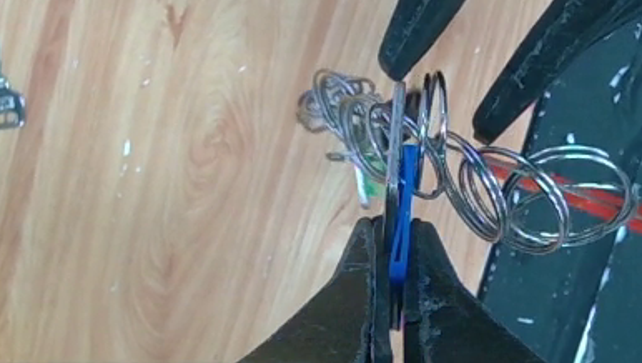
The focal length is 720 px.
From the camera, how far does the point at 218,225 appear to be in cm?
41.6

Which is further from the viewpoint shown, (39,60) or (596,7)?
(39,60)

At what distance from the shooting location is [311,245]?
1.353ft

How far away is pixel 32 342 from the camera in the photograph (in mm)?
437

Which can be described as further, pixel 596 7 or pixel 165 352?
pixel 165 352

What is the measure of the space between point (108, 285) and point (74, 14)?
0.153 m

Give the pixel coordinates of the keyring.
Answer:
[499,187]

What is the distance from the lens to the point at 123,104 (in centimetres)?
41.2

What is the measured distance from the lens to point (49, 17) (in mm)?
410

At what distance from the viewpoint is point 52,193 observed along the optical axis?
1.391ft

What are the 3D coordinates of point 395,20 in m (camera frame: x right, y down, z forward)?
(0.014, -0.029, 0.128)

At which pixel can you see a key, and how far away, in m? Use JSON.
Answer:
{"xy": [401, 202], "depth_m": 0.115}

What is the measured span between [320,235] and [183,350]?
104 millimetres

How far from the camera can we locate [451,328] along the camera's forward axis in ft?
0.294

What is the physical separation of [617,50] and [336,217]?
0.181 m

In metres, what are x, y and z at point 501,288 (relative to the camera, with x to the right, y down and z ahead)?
(0.103, 0.061, 0.403)

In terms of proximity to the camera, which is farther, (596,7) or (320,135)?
(320,135)

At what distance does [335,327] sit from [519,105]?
0.190 ft

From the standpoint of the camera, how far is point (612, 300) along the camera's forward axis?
1.289 ft
